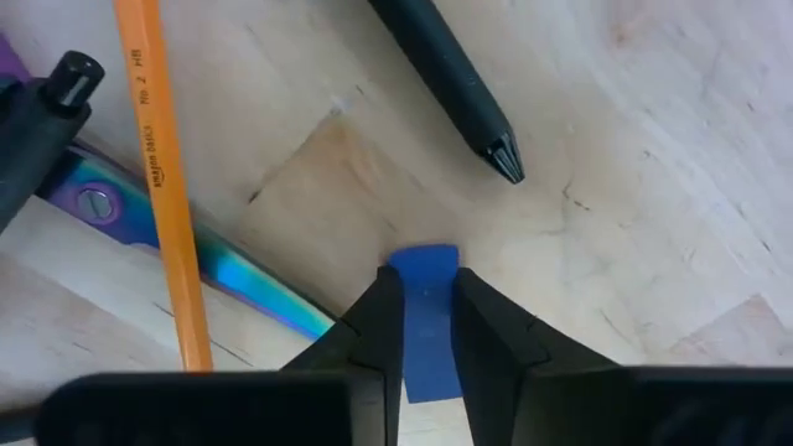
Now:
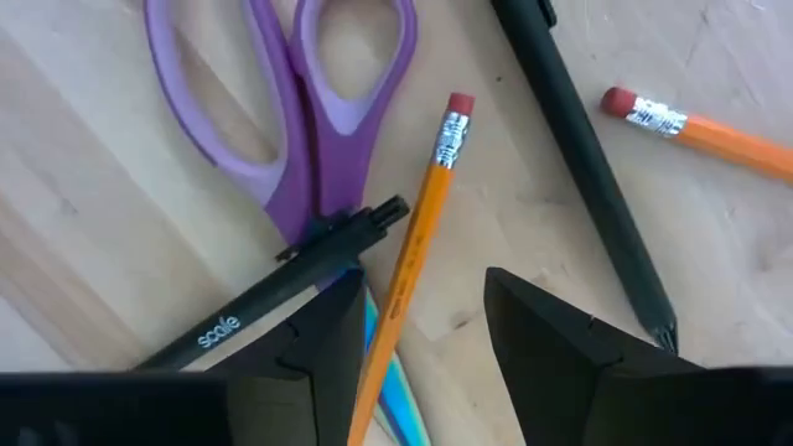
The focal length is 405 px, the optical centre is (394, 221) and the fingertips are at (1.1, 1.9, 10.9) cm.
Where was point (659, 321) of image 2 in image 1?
[490, 137]
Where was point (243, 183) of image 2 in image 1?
out of view
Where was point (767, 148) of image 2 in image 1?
out of view
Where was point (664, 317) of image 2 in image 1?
[495, 132]
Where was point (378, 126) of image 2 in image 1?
out of view
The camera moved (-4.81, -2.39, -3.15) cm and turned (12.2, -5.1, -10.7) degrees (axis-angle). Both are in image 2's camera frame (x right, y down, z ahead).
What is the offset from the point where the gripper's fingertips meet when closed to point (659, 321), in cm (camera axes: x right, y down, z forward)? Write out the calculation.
In image 1: (490, 137)
Lens distortion: small
Corrected for the turn = (490, 137) rotated by (-12.2, 5.1, 10.7) degrees = (533, 246)
Disparity in x = 533 - 659 = -126 px
Pixels from centre = 533 - 394 = 139 px
Depth = (focal length * move right - pixels from centre * move ahead) / disparity = (405 * (-4.81) - 139 * (-3.15)) / (-126) = (-1948.05 - (-437.85)) / (-126) = -1510.2 / (-126) = 12.0 cm
Right of the camera: about 8.0 cm
Down from the camera: about 3.0 cm
From the fingertips = (right, down, depth) - fingertips = (8.0, 3.0, 12.0) - (1.1, 1.9, 10.9) = (6.9, 1.1, 1.1) cm
Between the fingers? no
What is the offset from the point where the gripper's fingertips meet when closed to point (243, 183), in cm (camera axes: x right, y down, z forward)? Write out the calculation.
In image 1: out of view, so can't triangulate
Depth: about 12.4 cm
Right of the camera = (x - centre x) * depth / focal length = (243 - 394) * 12.4 / 405 = -4.6 cm
Down from the camera = (y - centre y) * depth / focal length = (183 - 221) * 12.4 / 405 = -1.2 cm
From the fingertips = (right, down, depth) - fingertips = (-4.6, -1.2, 12.4) - (1.1, 1.9, 10.9) = (-5.7, -3.1, 1.5) cm
Between the fingers? no
